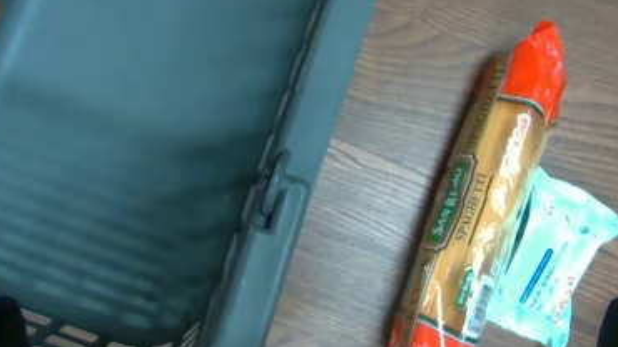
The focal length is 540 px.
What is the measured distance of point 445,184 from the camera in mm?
423

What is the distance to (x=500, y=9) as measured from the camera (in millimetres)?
476

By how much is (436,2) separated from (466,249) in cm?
22.0

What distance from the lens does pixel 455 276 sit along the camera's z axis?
0.394m

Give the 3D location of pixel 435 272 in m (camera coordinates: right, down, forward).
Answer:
(0.091, 0.071, 0.396)

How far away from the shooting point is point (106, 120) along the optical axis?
426mm

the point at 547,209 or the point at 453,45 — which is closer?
the point at 547,209

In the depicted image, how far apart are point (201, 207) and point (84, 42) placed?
16.5cm

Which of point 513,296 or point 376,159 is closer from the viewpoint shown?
point 513,296

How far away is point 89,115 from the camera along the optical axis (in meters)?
0.425

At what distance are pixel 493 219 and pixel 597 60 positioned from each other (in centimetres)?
19.7

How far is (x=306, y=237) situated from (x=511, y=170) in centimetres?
16.8

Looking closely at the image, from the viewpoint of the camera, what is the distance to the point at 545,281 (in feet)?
1.382

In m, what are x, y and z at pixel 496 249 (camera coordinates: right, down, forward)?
(0.138, 0.055, 0.404)

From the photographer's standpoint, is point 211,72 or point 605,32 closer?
point 211,72

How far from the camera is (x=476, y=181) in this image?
404mm

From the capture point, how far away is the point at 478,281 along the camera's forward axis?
394mm

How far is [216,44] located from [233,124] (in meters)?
0.068

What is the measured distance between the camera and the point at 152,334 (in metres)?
0.414

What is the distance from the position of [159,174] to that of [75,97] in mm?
92

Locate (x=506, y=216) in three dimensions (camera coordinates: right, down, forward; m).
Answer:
(0.146, 0.031, 0.405)
